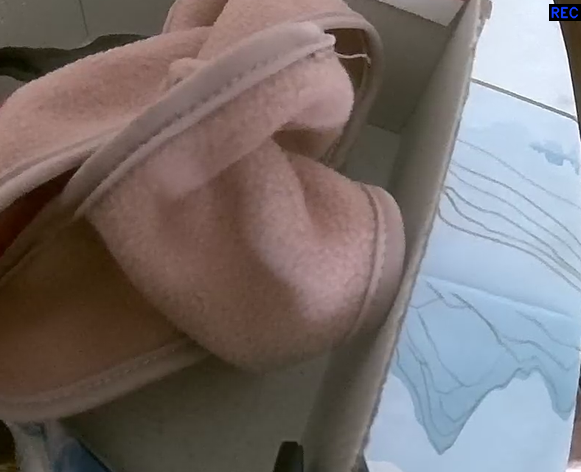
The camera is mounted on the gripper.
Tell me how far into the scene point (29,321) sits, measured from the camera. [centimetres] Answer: About 14.7 cm
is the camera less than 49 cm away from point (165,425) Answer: Yes
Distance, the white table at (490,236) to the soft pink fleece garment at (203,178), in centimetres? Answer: About 20.5 cm
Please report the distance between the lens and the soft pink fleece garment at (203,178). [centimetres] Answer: About 12.8 cm
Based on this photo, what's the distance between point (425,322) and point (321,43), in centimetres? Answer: About 17.0 cm
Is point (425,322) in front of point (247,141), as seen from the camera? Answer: No
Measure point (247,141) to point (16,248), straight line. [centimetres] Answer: About 6.9 cm
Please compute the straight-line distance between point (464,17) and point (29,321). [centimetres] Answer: About 20.7 cm
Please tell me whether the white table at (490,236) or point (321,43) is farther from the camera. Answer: The white table at (490,236)
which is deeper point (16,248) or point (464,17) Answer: Point (464,17)
